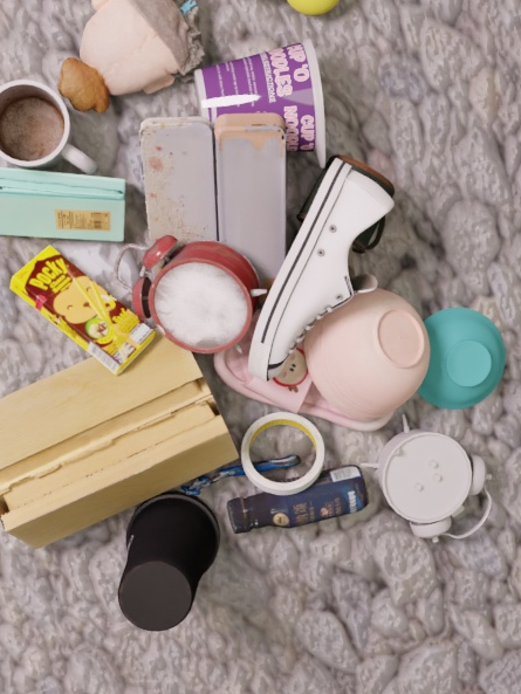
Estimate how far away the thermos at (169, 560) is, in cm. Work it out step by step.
Opposite edges: (179, 491), (159, 631)
True size parallel to the image plane ≈ 14.9 cm
Size in pixels = √((179 − 159)² + (631 − 491)²) = 141 px
Focal length ≈ 1070 px
Depth = focal length × true size / size in pixels = 1070 × 14.9 / 141 = 113.1 cm
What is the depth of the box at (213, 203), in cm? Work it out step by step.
Opposite edges: (260, 113), (260, 280)
True size parallel to the image plane ≈ 17.6 cm
Size in pixels = 280 − 113 = 167 px
Depth = focal length × true size / size in pixels = 1070 × 17.6 / 167 = 112.8 cm
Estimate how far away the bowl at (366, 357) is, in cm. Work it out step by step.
Opposite edges: (376, 288), (377, 426)
True size parallel to the image plane ≈ 15.1 cm
Size in pixels = √((377 − 376)² + (426 − 288)²) = 138 px
Depth = focal length × true size / size in pixels = 1070 × 15.1 / 138 = 117.1 cm
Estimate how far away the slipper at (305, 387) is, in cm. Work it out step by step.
Opposite edges: (215, 356), (376, 430)
True size parallel to the image plane ≈ 19.9 cm
Size in pixels = √((376 − 215)² + (430 − 356)²) = 177 px
Depth = focal length × true size / size in pixels = 1070 × 19.9 / 177 = 120.3 cm
